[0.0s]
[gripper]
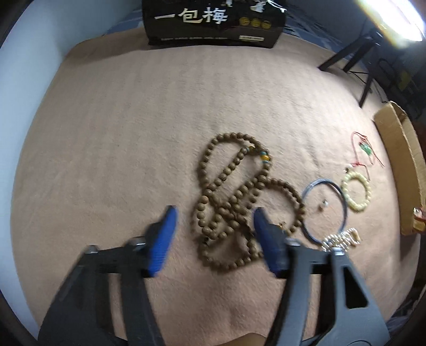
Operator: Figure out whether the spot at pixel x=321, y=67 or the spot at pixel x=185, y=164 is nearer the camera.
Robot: The spot at pixel x=185, y=164
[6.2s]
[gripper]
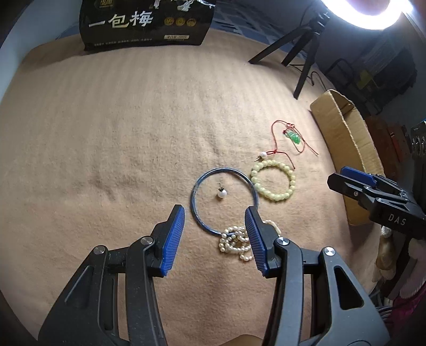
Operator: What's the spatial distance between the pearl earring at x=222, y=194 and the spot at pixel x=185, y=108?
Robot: Roughly 11.0 cm
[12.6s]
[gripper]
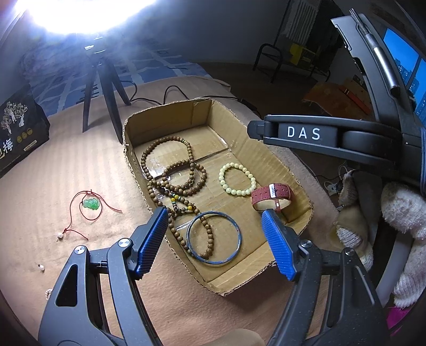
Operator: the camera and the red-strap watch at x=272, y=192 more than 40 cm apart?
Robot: Nope
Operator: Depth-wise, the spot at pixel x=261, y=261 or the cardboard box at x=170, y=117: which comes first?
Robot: The spot at pixel x=261, y=261
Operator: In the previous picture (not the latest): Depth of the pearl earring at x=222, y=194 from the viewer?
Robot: Roughly 15.8 cm
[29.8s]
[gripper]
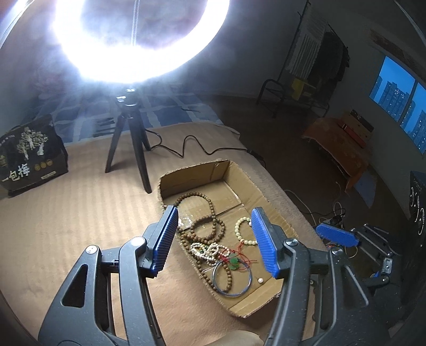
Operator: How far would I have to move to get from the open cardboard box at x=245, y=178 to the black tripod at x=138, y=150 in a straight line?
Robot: Roughly 21.7 cm
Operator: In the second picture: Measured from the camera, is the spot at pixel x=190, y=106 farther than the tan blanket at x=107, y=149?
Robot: Yep
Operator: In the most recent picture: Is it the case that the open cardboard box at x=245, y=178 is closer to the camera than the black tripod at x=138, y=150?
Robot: Nope
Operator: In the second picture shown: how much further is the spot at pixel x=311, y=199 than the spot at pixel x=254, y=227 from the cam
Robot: Roughly 10.8 cm
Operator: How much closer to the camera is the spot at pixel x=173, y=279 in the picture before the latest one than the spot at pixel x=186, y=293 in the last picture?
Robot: 3.8 cm
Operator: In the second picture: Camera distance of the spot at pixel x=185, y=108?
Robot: Roughly 18.9 cm
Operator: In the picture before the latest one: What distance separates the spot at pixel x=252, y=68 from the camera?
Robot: Roughly 159.1 cm
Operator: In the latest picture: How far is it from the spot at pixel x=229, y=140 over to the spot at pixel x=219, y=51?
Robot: Roughly 138.1 cm
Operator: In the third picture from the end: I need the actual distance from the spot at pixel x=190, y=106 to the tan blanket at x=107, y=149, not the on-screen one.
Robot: Roughly 11.1 cm
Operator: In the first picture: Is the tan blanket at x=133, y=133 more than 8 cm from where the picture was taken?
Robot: Yep
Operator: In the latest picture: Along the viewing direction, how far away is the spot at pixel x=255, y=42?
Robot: Roughly 136.7 cm
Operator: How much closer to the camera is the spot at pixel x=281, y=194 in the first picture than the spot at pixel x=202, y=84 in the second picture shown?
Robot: 7.0 cm
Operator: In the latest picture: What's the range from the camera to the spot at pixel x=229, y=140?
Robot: Roughly 52.7 cm
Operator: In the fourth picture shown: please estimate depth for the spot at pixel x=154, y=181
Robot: Roughly 34.4 cm
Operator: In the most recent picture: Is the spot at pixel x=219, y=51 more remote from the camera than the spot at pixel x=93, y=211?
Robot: Yep
